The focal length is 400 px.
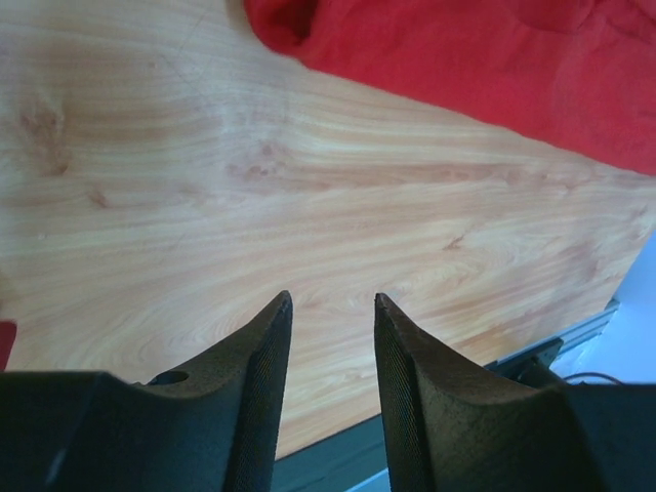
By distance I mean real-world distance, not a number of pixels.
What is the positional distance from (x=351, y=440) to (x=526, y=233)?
0.903 ft

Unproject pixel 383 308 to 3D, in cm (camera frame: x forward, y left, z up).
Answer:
(13.0, -1.6, -1.9)

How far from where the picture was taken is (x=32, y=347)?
0.184 m

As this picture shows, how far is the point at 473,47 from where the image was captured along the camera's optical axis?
0.218m

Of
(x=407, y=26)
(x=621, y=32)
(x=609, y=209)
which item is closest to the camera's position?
(x=407, y=26)

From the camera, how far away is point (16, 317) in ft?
0.570

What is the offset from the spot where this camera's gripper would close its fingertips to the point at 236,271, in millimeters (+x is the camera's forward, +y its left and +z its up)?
(78, 55, 8)

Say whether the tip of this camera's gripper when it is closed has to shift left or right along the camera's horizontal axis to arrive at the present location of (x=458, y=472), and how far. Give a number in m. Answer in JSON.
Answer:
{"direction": "right", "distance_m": 0.019}

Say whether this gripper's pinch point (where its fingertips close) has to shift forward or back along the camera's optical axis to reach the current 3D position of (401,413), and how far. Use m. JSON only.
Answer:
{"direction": "back", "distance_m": 0.062}

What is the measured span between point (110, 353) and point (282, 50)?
17.3 cm

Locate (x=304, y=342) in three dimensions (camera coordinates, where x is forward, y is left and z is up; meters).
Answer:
(0.293, 0.022, -0.069)

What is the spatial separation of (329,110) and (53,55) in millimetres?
118

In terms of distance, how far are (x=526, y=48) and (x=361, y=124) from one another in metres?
0.116

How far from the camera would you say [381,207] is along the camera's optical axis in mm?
265

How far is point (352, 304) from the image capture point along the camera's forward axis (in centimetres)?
30.1

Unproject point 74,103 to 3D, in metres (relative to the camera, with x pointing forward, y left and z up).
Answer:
(0.147, 0.097, 0.054)

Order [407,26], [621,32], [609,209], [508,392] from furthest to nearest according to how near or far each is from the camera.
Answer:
[609,209]
[621,32]
[407,26]
[508,392]

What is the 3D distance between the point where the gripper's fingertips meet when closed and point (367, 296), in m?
0.159

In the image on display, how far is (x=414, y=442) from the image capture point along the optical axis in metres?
0.074

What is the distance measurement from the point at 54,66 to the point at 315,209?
0.136 metres

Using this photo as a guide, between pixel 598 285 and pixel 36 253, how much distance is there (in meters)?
0.702

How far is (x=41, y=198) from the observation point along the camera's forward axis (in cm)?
15.7

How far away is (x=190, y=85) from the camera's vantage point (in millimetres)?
166

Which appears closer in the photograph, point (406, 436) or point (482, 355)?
point (406, 436)

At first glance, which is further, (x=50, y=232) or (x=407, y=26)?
(x=407, y=26)

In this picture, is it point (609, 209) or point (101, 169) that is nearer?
point (101, 169)

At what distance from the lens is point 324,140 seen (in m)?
0.215
